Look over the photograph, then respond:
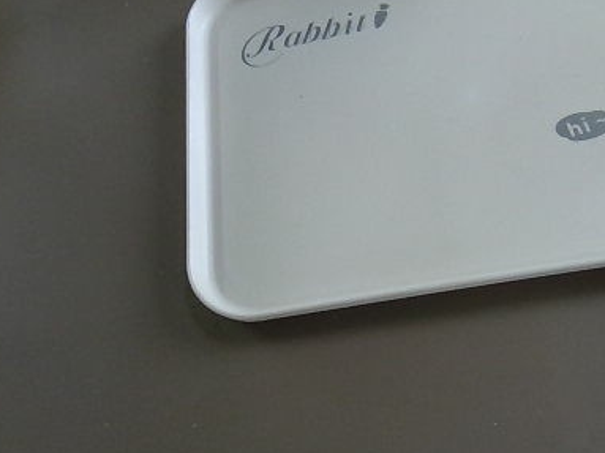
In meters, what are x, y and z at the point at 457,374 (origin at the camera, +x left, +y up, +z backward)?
(-0.069, -0.066, -0.317)

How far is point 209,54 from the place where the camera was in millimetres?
434

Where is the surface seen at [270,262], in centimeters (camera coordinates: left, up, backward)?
(1.6, -1.8, -36.5)

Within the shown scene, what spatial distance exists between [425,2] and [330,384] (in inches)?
8.76

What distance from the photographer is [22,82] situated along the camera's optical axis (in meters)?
0.466

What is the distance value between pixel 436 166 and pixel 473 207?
30mm

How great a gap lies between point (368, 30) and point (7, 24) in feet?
0.797

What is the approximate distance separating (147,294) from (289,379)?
91 mm

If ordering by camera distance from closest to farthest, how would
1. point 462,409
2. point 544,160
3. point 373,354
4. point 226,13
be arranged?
point 462,409 → point 373,354 → point 544,160 → point 226,13

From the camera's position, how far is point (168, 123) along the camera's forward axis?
42.3 centimetres

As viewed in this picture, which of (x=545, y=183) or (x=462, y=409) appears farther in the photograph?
(x=545, y=183)

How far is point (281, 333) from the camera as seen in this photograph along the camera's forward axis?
1.139 ft

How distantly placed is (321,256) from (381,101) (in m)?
0.094

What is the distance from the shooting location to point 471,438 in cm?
30.3

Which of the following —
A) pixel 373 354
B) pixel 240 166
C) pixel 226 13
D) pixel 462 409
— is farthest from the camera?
pixel 226 13

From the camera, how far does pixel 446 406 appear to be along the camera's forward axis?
312mm

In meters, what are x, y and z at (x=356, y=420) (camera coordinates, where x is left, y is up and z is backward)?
(-0.024, -0.086, -0.319)

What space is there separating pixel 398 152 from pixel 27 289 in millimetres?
209

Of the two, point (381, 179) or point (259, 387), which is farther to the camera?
point (381, 179)

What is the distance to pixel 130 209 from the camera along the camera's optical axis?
0.402 metres

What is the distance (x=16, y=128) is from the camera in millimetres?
450

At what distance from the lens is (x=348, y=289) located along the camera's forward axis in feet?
1.140

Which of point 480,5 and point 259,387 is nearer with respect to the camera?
point 259,387
